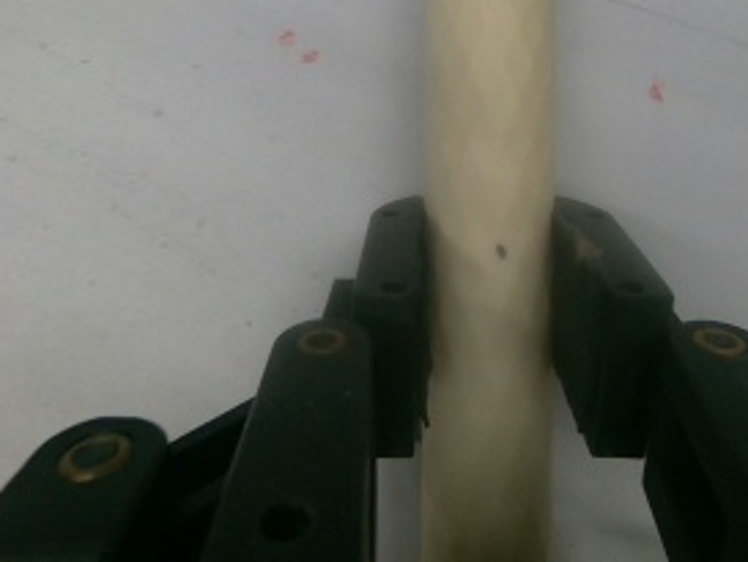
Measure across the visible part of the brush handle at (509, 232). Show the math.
Actual span: about 1.7 cm
Endpoints: (435, 232), (550, 233)
Apparent span = sqrt((550 - 435)^2 + (233 - 232)^2) = 115 px
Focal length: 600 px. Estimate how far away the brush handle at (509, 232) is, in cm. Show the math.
Depth = focal length * actual span / apparent span = 600 * 1.7 / 115 = 8.9 cm
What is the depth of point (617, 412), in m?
0.076
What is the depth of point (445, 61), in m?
0.091
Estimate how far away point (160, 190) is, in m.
0.116
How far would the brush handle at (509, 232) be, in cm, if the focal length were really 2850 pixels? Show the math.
Depth = focal length * actual span / apparent span = 2850 * 1.7 / 115 = 42.1 cm
